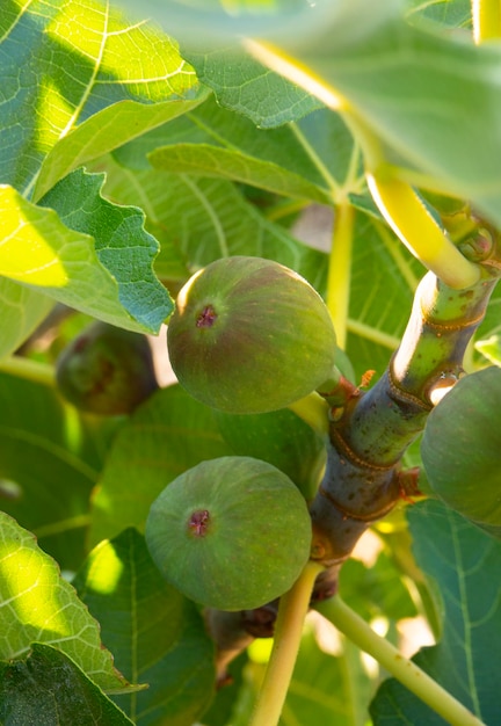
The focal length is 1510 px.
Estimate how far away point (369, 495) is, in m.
0.433
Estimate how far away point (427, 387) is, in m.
0.394
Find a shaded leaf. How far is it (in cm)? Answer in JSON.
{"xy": [255, 152], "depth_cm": 55.3}
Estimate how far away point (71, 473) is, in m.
0.666
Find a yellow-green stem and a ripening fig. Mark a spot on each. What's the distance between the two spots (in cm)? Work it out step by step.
Yellow-green stem: pixel (340, 270), depth ≈ 49.9 cm
Ripening fig: pixel (249, 336), depth ≈ 38.0 cm
Gap in the image plane ≈ 3.8 cm
Depth gap = 49.9 - 38.0 = 11.9 cm
Total distance = √(gap in the image plane² + depth gap²) = √(3.8² + 11.9²) = 12.5 cm
